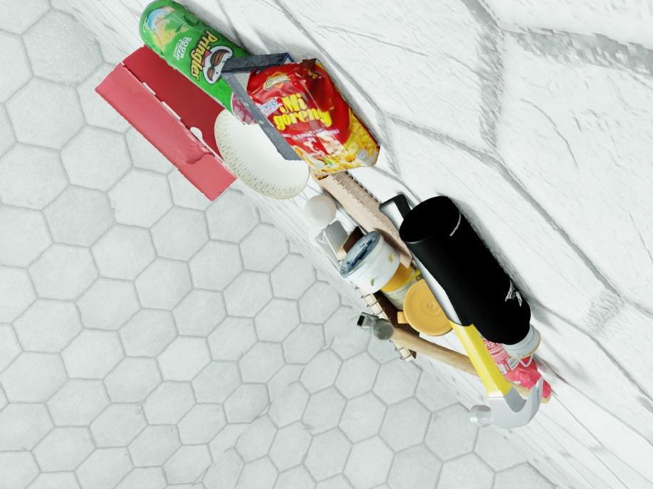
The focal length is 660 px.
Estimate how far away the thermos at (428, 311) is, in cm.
97.3
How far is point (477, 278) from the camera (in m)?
0.657
